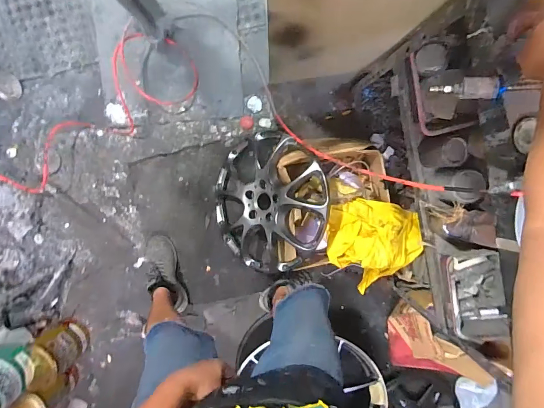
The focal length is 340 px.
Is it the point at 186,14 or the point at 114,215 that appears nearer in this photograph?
the point at 186,14

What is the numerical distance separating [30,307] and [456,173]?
1.530 meters

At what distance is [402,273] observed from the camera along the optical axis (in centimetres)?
127.1

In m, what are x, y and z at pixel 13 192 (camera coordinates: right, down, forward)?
(-0.999, -0.046, 1.330)

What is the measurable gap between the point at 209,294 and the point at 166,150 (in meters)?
0.589

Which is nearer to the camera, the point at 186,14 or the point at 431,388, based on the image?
the point at 186,14

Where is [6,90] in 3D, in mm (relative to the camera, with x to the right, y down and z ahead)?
(-995, -425, 1292)

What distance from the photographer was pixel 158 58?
125.4 cm

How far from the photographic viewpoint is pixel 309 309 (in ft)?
2.553

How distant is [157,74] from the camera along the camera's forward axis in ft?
4.152

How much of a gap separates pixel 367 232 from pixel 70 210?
3.714ft

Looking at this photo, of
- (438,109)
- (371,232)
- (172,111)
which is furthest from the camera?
(172,111)

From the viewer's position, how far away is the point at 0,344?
121.4 centimetres

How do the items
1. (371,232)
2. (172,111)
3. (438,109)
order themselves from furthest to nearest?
(172,111) → (371,232) → (438,109)

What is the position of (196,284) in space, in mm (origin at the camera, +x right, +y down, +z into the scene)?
(-299, 318, 1368)

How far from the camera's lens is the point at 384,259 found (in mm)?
1132

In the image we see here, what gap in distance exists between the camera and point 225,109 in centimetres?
130.2

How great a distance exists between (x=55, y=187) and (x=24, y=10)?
67.3cm

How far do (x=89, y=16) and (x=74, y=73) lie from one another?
0.742 ft

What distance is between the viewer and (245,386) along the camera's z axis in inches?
23.02

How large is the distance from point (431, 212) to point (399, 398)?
962 millimetres

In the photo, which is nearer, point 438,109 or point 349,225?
point 438,109

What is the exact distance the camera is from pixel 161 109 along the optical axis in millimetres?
1280
